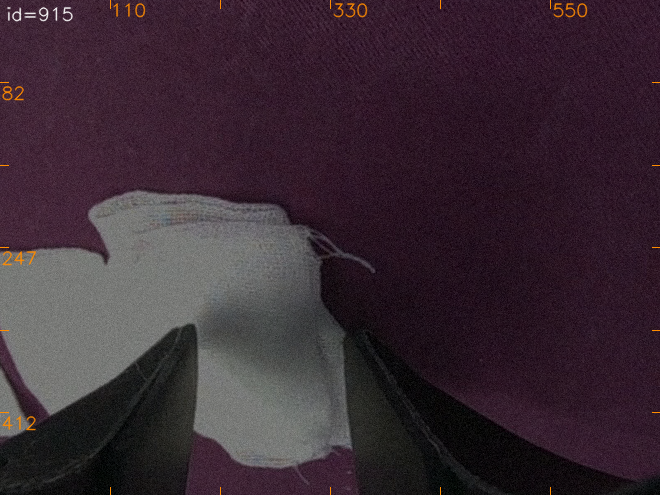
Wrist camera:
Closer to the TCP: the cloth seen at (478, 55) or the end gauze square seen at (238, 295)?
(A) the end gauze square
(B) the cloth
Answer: A
